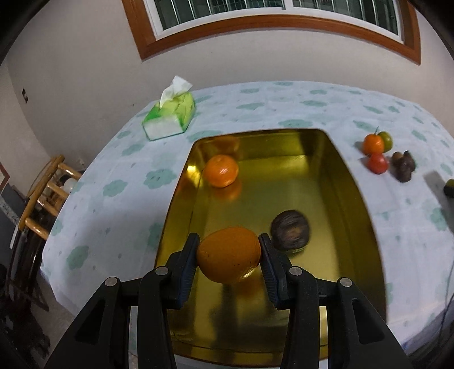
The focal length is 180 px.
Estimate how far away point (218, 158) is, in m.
0.21
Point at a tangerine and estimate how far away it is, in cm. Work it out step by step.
Location: (221, 170)
Opposite edges: (208, 183), (234, 158)
Size in pixels = √((234 - 208)² + (183 - 158)²) = 36 px
Physical size ≈ 4.4 cm
Distance from the camera = focal length × physical size / size in pixels = 180 × 4.4 / 36 = 22.0 cm
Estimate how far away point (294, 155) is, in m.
0.23
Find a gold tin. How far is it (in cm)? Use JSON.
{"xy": [352, 181], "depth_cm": 13.6}
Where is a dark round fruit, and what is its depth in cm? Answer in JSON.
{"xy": [289, 234], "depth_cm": 14.5}
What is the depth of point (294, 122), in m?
0.30
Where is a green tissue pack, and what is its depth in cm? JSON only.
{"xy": [170, 117], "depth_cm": 32.4}
